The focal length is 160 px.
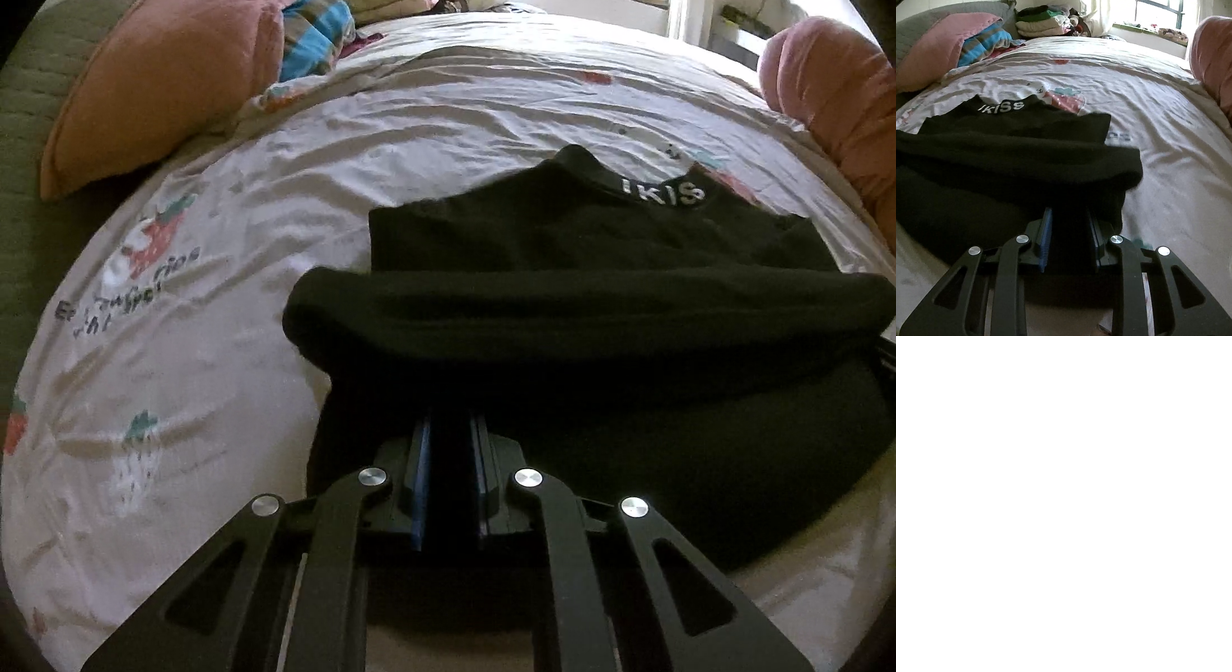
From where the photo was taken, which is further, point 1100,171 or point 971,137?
point 971,137

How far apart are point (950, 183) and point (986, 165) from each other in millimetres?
54

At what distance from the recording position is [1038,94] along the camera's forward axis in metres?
0.291

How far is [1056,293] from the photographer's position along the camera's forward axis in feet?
0.302

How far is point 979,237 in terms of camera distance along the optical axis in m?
0.111

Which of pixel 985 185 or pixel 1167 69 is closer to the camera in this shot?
pixel 985 185

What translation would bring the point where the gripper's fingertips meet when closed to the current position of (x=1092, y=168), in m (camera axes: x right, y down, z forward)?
(0.016, -0.038, -0.007)

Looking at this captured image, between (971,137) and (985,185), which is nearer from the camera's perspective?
(985,185)

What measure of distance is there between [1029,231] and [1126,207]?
0.308ft

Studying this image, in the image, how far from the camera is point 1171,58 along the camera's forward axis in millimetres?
799

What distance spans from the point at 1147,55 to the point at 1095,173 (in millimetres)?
1007

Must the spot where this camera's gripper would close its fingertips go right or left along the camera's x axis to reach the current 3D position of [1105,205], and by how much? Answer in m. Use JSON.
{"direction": "right", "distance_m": 0.025}

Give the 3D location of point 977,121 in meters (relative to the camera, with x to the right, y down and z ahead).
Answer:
(-0.151, -0.081, 0.236)

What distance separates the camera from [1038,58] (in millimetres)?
474

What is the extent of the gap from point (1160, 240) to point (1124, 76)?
39.7 cm

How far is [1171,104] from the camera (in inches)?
10.50

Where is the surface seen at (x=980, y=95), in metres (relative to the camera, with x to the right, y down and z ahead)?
(-0.201, -0.173, 0.315)

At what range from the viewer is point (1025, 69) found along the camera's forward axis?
40.3 centimetres

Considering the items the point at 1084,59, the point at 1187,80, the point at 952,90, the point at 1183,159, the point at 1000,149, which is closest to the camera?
the point at 1000,149

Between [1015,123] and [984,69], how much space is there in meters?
0.426

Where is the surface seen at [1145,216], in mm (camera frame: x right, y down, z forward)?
(77, 46, 131)

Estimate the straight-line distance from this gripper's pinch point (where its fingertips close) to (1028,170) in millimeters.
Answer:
50

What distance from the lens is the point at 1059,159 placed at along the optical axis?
133 mm

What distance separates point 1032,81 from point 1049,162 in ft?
0.952

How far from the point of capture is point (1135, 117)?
23.2 cm

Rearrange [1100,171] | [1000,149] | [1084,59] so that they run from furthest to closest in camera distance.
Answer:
[1084,59] > [1000,149] > [1100,171]

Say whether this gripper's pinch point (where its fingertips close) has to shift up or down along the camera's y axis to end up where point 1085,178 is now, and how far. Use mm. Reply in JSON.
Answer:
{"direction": "up", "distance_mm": 31}
